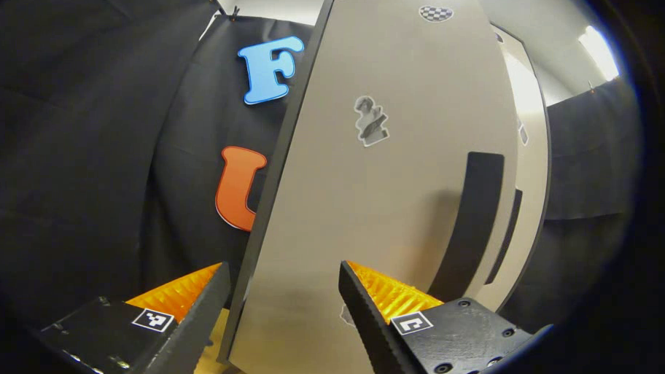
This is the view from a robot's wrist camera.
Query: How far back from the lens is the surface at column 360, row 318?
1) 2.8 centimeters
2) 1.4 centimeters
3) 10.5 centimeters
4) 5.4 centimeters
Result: 3)
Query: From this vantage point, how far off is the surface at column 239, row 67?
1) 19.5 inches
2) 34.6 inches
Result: 2)
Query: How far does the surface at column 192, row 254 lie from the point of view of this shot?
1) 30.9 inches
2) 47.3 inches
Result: 1)
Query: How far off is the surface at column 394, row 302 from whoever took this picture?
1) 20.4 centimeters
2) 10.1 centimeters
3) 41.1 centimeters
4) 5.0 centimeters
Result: 2)
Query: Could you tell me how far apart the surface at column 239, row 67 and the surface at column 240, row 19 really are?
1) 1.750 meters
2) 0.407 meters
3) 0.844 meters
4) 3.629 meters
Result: 2)
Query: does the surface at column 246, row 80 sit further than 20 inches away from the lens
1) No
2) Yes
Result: 2)
